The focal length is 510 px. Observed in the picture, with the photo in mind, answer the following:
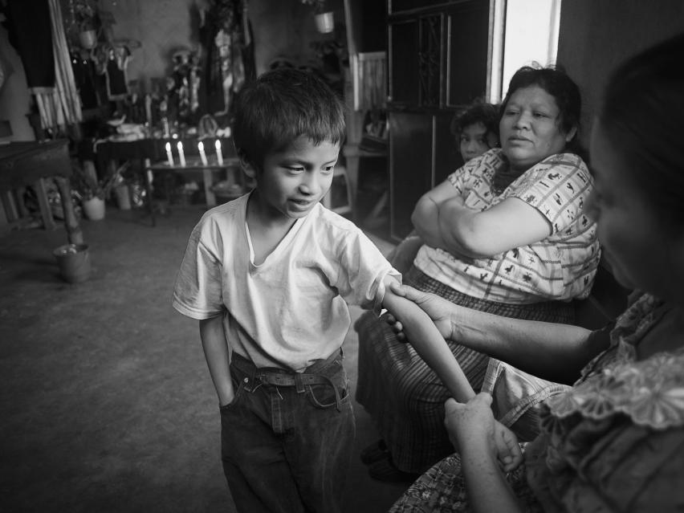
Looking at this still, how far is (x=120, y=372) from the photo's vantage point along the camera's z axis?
2.85 metres

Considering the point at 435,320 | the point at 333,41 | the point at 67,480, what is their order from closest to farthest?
the point at 435,320 → the point at 67,480 → the point at 333,41

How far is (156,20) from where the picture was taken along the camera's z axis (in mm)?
6655

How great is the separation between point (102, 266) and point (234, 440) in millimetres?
3720

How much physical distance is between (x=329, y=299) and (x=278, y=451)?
0.45 m

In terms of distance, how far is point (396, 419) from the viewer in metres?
1.83

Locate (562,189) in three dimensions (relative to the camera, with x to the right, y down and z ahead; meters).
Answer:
(0.73, -0.22, 1.72)

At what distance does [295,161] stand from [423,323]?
0.48 metres

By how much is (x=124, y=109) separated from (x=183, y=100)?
0.86 meters

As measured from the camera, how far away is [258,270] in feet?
4.03

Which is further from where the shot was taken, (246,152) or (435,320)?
(435,320)

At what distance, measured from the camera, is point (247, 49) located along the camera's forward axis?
6.36 meters

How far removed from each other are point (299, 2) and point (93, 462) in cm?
613

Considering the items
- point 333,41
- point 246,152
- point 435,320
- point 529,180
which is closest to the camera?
point 246,152

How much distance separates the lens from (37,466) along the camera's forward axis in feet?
7.02

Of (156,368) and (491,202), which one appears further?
(156,368)

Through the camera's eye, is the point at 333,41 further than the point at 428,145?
Yes

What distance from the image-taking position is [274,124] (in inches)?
44.2

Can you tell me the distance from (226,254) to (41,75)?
5436 mm

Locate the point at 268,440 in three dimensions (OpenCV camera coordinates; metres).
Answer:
(-0.20, 0.49, 1.35)

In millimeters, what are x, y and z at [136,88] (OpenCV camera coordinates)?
(-2767, -2262, 6774)

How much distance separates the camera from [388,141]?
4362 millimetres

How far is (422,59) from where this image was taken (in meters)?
3.72
